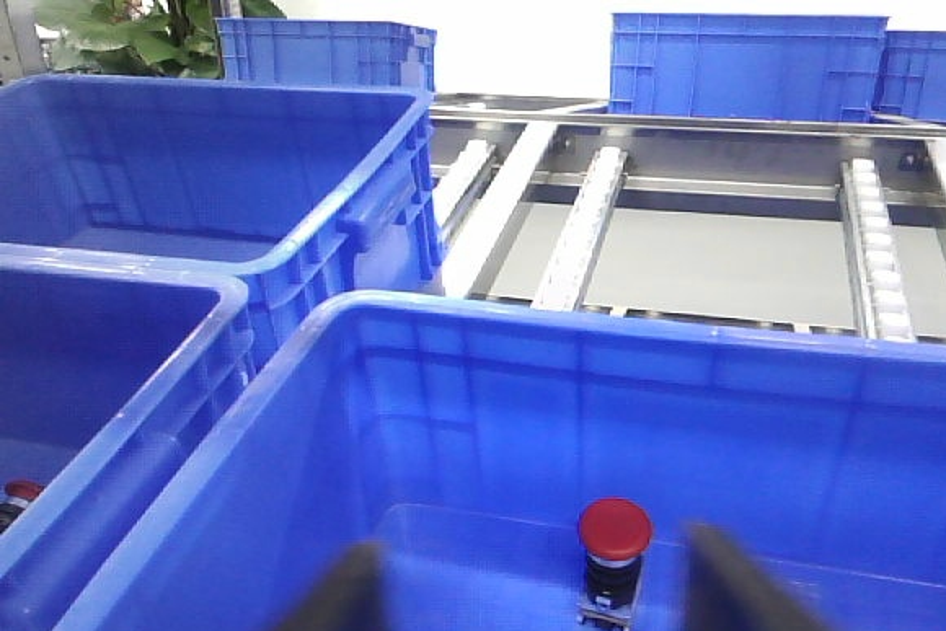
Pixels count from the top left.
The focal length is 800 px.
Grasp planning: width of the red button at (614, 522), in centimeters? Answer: 3.8 cm
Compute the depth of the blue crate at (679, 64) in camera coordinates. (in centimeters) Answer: 136.7 cm
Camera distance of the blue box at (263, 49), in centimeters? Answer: 164.5 cm
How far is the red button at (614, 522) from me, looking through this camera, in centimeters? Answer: 42.4 cm
